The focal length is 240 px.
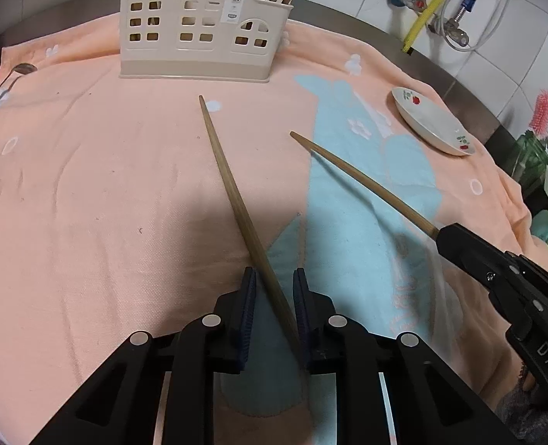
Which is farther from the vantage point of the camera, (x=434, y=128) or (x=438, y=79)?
(x=438, y=79)

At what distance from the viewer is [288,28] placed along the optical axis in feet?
0.936

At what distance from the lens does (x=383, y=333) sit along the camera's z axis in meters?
0.128

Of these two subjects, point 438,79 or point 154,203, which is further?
point 438,79

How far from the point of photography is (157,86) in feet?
0.671

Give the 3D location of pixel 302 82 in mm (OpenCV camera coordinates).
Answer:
(39, -195, 291)

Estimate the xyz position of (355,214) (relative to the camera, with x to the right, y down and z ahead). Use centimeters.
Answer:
(6.2, -0.6, 17.5)

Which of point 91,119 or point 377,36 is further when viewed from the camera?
point 377,36

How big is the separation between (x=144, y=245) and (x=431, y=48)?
60.6cm

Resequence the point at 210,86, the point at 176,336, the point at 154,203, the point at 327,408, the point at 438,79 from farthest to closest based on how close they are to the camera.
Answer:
the point at 438,79, the point at 210,86, the point at 154,203, the point at 327,408, the point at 176,336

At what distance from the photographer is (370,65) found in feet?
1.126

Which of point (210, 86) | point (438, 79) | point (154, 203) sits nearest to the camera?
point (154, 203)

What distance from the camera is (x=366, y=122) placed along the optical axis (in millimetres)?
276

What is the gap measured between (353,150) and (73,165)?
25.5 cm

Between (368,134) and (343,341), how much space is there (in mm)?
253

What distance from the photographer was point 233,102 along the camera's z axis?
217 mm

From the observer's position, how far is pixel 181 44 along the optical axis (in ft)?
0.622

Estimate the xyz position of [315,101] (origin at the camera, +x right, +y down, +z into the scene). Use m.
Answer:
(0.052, -0.149, 0.265)

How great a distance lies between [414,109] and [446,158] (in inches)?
5.09

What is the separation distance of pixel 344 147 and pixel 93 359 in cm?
26.1

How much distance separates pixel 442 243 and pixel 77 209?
22.0cm

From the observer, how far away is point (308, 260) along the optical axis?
14.3 cm

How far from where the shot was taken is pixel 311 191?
176mm
